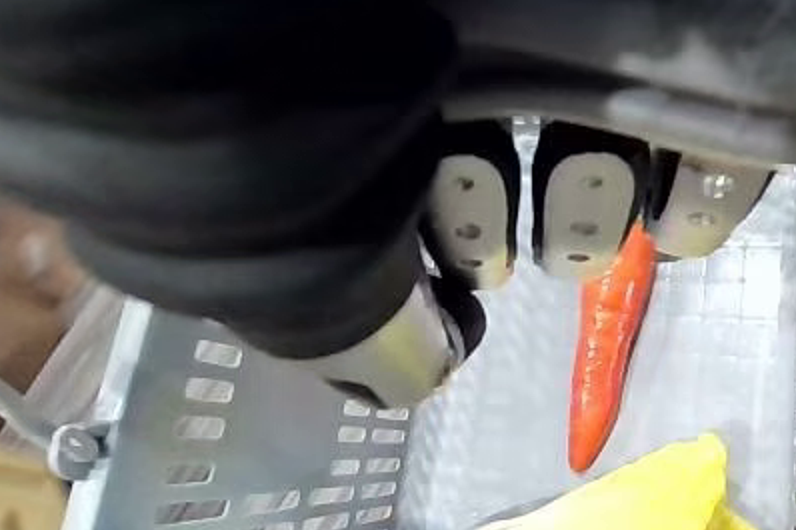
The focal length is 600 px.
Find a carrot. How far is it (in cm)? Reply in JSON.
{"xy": [617, 297], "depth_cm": 32.6}
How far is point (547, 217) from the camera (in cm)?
10.3
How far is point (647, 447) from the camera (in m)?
0.325
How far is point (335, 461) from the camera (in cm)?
30.6
